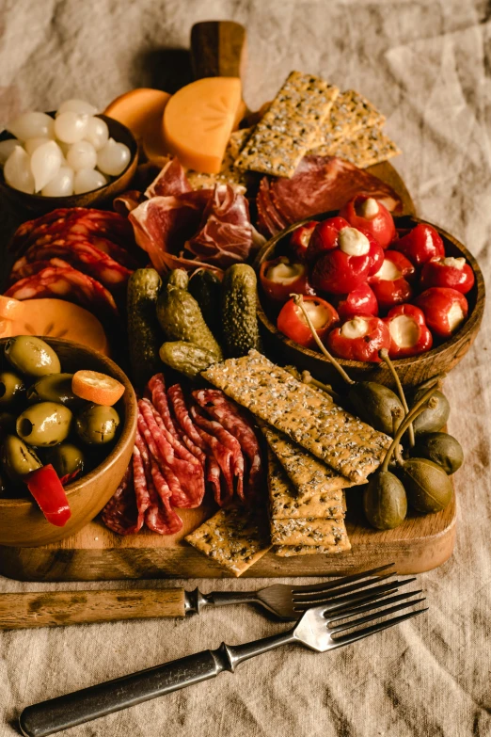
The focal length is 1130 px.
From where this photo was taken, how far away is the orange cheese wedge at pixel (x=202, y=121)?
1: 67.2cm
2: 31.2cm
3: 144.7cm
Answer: 1
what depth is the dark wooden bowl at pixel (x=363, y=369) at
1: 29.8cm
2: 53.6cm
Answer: 2
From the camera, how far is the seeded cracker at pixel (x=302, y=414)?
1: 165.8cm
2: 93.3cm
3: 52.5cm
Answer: 3
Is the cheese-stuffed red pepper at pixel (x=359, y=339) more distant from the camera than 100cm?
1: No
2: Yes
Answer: 1
